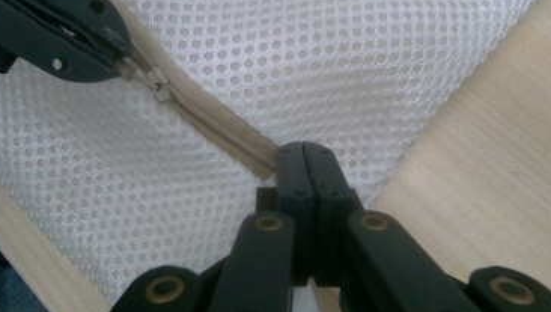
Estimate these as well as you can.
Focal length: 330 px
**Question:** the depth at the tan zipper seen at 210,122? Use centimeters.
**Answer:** 10.6 centimeters

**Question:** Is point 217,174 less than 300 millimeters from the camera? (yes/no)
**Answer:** yes

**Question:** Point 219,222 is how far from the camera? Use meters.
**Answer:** 0.100 meters

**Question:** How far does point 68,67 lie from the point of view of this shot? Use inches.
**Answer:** 3.0 inches

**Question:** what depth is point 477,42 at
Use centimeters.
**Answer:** 11.3 centimeters

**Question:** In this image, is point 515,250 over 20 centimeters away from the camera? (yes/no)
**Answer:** no

